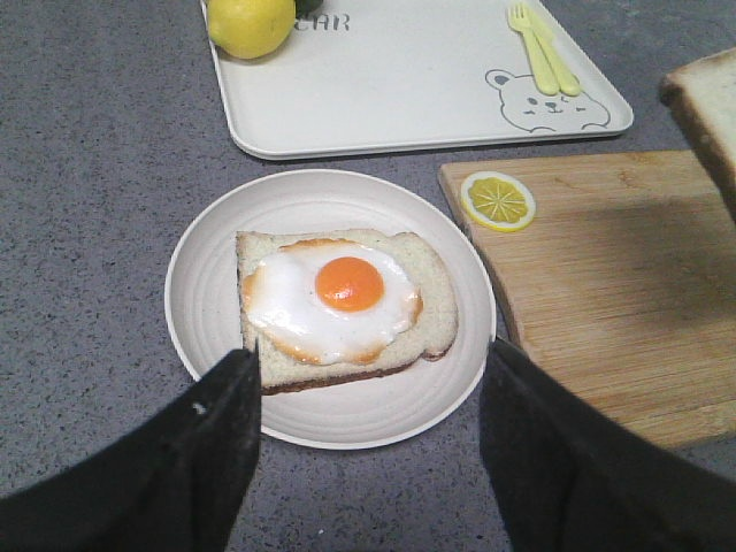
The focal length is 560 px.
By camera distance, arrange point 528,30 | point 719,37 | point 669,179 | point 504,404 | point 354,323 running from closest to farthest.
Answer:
point 504,404, point 354,323, point 669,179, point 528,30, point 719,37

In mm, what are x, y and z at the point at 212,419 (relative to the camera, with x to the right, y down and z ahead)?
(-24, 26, 86)

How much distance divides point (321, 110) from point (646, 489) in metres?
0.441

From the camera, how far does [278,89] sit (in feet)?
1.594

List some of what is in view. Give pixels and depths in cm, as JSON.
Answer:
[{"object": "tray", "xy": [404, 79], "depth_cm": 52.6}, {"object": "plate", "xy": [207, 288], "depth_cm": 34.7}, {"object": "sandwich", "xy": [339, 301], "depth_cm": 33.4}]

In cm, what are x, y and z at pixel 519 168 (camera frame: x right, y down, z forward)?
(12.0, -6.6, 45.3)

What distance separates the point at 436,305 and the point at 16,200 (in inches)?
11.05

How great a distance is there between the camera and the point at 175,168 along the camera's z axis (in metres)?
0.412

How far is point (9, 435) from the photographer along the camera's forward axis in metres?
0.283

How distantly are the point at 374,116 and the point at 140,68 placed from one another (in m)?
0.199

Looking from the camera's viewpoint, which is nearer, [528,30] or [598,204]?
[598,204]

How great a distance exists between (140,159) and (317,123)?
141mm

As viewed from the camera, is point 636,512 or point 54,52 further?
point 54,52

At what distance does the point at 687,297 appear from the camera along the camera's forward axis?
39.8 cm

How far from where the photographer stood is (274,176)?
38.7 centimetres

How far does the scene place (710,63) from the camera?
276 millimetres

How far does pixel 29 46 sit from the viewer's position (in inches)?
18.48

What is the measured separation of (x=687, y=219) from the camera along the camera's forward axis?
449 millimetres
